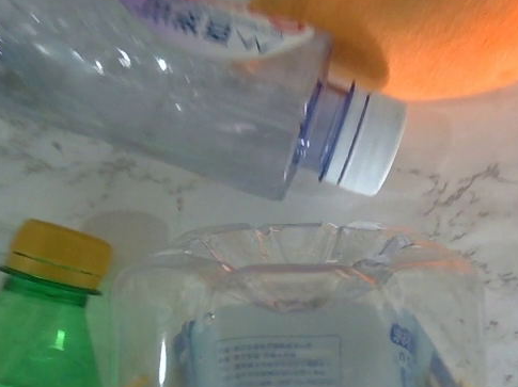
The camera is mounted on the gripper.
If the image is turned a quarter turn counterclockwise, does the orange toy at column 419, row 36 end up lower or higher than the yellow cap at column 48, row 252?
higher
If the image is turned a quarter turn clockwise, does the orange toy end up higher or lower than the yellow cap at column 48, row 252?
lower
If this picture were rotated 90 degrees counterclockwise, which of the green-labelled bottle at column 27, row 356 or the yellow cap at column 48, row 252 would be further left?
the yellow cap
